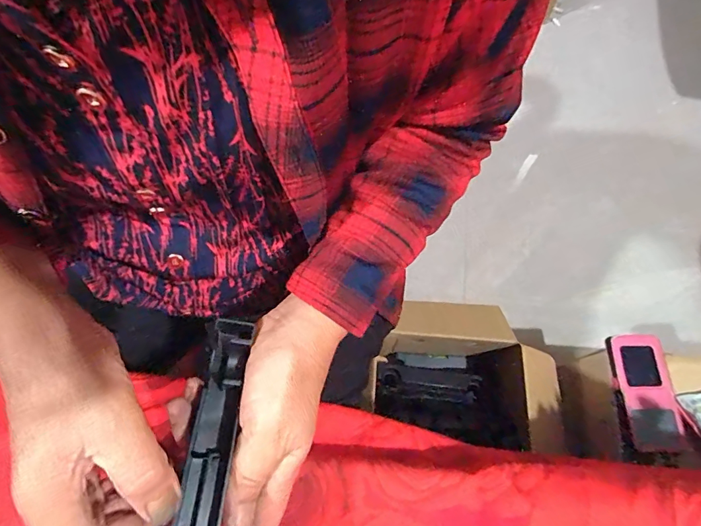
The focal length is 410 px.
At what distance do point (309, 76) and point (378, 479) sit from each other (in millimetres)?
270

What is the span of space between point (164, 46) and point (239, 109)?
3.8cm

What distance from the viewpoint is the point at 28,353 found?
19.5 cm

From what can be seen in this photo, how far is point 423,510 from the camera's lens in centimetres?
29.4

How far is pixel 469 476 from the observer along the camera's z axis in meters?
0.306

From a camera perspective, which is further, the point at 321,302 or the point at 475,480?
the point at 475,480

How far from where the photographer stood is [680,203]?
1037mm

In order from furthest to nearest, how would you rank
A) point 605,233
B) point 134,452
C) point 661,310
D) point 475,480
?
point 605,233
point 661,310
point 475,480
point 134,452

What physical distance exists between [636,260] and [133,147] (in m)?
1.162

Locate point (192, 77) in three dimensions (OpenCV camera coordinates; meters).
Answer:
(-0.068, -0.080, 0.178)

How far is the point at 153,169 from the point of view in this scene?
0.753 ft

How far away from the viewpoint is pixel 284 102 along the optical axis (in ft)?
0.579

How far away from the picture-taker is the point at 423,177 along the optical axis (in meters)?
0.287

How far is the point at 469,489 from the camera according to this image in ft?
0.991

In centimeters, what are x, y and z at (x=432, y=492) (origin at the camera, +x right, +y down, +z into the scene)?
(5.9, 16.5, 29.9)

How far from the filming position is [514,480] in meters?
0.314

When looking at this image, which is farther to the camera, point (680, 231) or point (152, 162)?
point (680, 231)

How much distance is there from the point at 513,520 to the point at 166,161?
0.333 metres

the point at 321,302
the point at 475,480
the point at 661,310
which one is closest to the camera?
the point at 321,302

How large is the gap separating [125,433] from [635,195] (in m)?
1.271

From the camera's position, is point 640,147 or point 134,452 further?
point 640,147

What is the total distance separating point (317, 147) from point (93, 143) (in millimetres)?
116

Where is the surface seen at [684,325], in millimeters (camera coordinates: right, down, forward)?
(754, 140, 936)
